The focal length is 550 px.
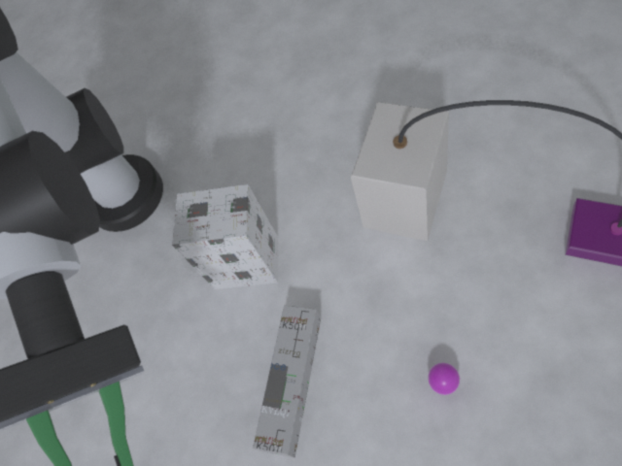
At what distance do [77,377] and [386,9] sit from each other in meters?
0.868

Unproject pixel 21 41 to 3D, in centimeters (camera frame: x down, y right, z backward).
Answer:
(-42.8, -64.5, -122.2)

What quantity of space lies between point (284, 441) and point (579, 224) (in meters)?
0.487

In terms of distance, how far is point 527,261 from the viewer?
763 millimetres

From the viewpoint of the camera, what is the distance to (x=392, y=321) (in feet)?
2.502

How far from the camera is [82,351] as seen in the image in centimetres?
46.6

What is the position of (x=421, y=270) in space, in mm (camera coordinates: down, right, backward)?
(54, 159, -788)

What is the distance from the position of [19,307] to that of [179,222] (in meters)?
0.276

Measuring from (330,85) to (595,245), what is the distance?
51.1 centimetres

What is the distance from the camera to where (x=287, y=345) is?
73.7 centimetres

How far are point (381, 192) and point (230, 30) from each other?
22.78 inches

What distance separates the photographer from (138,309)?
0.853m

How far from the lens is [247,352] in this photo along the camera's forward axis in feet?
2.574

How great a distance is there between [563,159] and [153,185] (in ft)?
2.139

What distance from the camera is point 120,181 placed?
0.875 meters

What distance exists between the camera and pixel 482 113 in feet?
2.919

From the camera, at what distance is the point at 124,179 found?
0.882m

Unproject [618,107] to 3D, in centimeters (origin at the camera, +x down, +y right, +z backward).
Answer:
(-19.5, 47.6, -84.4)
